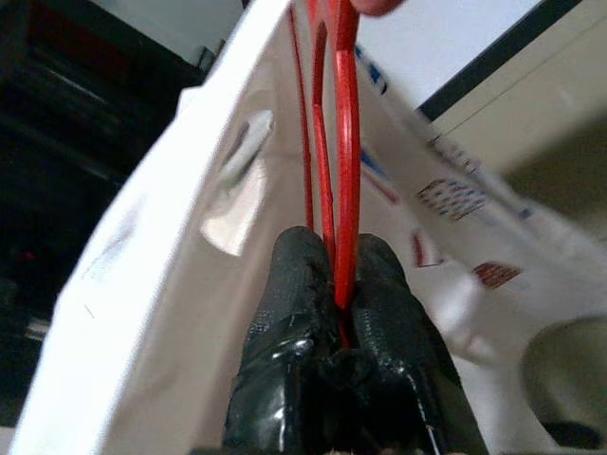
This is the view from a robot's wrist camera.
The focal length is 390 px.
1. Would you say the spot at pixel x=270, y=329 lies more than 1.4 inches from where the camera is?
Yes.
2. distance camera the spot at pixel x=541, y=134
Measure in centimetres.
About 87.6 centimetres.
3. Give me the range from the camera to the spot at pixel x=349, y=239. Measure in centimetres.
About 7.0 centimetres.
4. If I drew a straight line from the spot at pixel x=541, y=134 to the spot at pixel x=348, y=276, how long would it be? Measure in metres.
About 0.999 metres.
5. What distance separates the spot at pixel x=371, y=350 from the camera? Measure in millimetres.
About 61 millimetres.
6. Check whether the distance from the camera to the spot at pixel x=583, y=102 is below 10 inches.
No.
